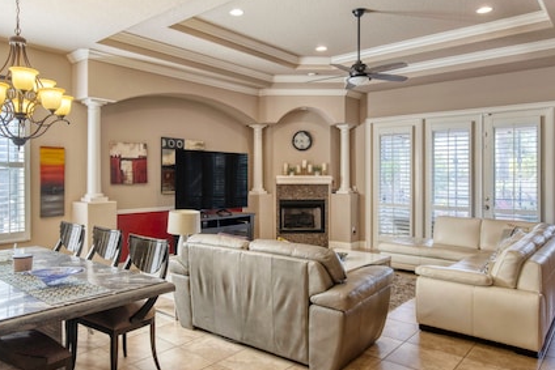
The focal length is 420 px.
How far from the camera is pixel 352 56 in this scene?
651 cm

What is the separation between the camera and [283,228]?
818 centimetres

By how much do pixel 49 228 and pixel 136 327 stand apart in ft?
9.64

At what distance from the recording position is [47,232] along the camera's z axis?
16.7ft

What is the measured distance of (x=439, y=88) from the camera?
7.40m

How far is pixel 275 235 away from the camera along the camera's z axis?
8081mm

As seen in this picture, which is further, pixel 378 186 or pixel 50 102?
pixel 378 186

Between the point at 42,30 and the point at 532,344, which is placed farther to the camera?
the point at 42,30

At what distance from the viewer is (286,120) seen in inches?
329

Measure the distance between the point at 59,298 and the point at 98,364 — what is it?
113cm

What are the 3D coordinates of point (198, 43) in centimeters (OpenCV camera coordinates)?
(-103, -183, 537)

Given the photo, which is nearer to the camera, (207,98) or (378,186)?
(207,98)

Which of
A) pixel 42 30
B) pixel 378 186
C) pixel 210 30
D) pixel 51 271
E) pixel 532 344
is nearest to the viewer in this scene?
pixel 51 271

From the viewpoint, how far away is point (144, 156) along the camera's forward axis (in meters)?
6.34

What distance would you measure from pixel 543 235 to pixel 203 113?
5.18m

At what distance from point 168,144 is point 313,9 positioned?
10.5 feet

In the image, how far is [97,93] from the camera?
520 centimetres

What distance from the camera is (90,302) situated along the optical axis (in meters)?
2.31

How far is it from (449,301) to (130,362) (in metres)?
2.77

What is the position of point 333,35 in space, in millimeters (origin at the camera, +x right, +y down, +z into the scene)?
(712, -1966, 5647)

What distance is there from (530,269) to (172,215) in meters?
3.24

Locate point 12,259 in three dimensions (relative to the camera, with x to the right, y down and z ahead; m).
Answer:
(-2.02, 0.57, 3.06)

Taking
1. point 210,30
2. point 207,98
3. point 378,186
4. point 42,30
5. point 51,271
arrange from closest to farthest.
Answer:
point 51,271 < point 42,30 < point 210,30 < point 207,98 < point 378,186
